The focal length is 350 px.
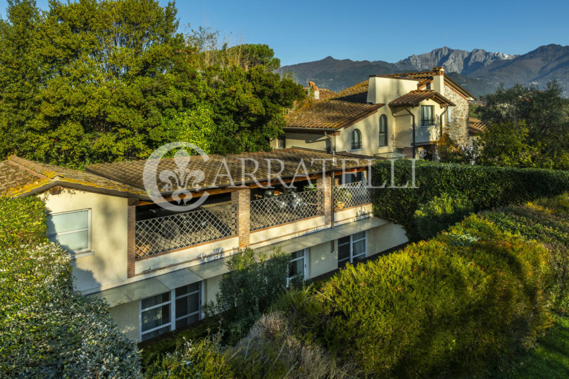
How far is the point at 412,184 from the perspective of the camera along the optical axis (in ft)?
49.5

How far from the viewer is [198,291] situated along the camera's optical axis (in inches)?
454

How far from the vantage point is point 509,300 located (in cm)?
621

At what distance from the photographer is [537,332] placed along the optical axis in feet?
22.9

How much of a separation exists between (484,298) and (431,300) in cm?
123

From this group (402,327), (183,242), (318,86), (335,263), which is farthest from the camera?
(318,86)

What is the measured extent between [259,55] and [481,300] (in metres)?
32.0

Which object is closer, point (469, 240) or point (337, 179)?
point (469, 240)

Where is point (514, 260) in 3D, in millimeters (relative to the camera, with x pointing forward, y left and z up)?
(6547, -4313, -1330)

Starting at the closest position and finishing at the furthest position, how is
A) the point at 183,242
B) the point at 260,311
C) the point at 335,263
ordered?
the point at 260,311
the point at 183,242
the point at 335,263

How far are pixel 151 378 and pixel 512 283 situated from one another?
607 cm

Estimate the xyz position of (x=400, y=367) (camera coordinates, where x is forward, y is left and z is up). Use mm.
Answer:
(5258, -1755, -2685)

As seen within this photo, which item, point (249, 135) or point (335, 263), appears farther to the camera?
point (249, 135)

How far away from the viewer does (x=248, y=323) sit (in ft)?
20.9

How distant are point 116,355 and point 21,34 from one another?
22.6 m

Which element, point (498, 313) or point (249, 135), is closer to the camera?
point (498, 313)

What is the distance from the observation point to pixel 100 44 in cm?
1862

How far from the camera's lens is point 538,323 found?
266 inches

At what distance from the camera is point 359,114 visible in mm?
19750

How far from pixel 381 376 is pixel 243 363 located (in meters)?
2.28

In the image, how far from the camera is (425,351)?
5332 millimetres

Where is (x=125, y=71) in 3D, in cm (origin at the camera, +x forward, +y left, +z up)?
(1912, 870, 644)

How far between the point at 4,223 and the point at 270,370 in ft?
18.0
